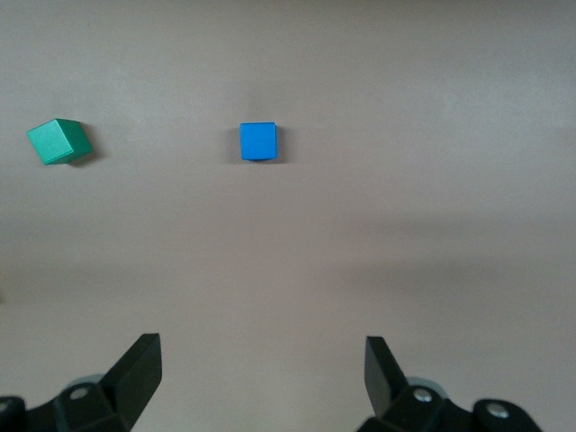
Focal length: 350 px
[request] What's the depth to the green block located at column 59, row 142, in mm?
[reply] 477 millimeters, roughly.
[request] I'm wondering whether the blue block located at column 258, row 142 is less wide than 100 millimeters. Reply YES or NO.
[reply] YES
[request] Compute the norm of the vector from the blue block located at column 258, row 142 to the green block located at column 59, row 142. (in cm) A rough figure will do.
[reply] roughly 28 centimeters
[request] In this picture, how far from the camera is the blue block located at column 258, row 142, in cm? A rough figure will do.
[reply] Around 48 centimeters.
